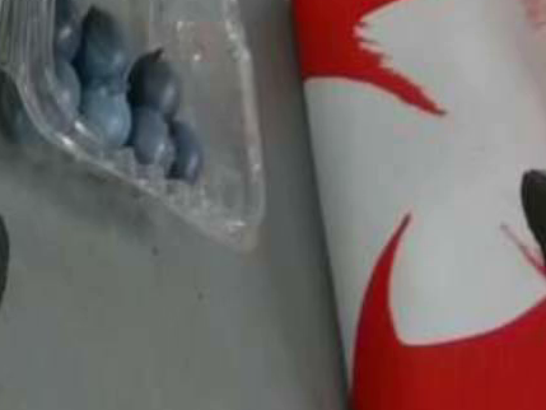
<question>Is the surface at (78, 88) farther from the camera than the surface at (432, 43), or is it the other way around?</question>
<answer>The surface at (432, 43).</answer>
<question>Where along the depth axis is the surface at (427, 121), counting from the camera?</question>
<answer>35.7 cm.</answer>
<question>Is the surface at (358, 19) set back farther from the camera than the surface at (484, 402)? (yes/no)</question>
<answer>Yes.</answer>
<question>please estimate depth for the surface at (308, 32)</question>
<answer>42.5 cm.</answer>
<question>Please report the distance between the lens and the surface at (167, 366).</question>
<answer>20.3 cm.</answer>
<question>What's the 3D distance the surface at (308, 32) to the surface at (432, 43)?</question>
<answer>9.0 cm.</answer>
